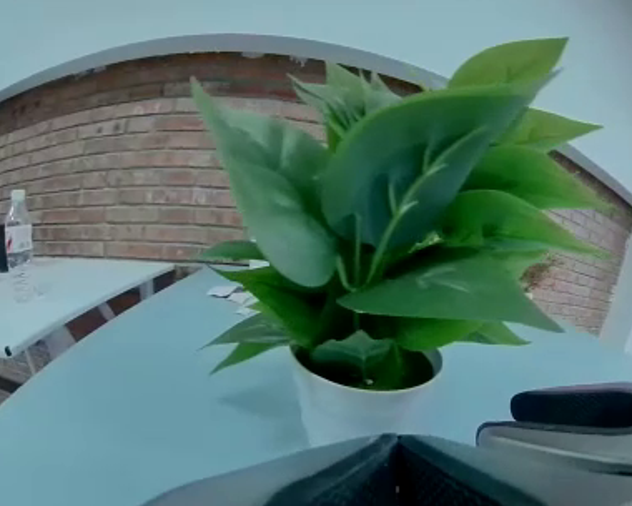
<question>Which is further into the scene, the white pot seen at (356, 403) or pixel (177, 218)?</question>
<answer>Pixel (177, 218) is further away.</answer>
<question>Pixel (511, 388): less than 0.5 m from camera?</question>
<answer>yes</answer>
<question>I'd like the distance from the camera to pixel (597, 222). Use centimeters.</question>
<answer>Looks like 76.2 cm.</answer>
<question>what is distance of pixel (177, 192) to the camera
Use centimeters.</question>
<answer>Looks like 79.6 cm.</answer>
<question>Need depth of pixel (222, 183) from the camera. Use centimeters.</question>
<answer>It's about 79.4 cm away.</answer>
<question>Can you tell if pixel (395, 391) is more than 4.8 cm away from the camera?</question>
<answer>yes</answer>
